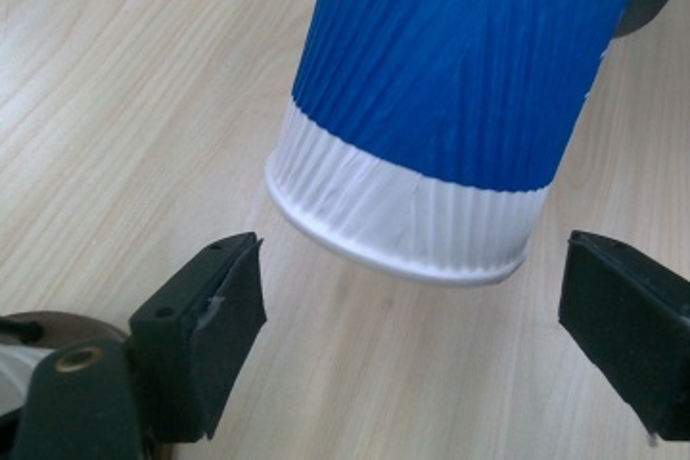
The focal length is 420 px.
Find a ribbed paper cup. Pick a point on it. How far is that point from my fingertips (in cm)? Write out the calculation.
Where the fingertips would meet: at (407, 258), depth ~ 11.4 cm
Ribbed paper cup: at (441, 89), depth ~ 7.7 cm
Ahead = object depth - fingertip depth = 7.7 - 11.4 = -3.7 cm
Right of the fingertips ~ 0.3 cm
Down from the fingertips ~ -3.4 cm
Distance = sqrt(ahead**2 + right**2 + down**2) = sqrt((-3.7)**2 + 0.3**2 + (-3.4)**2) = 5.0 cm
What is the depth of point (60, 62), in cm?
22.4
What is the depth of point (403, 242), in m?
0.088
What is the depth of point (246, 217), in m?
0.204
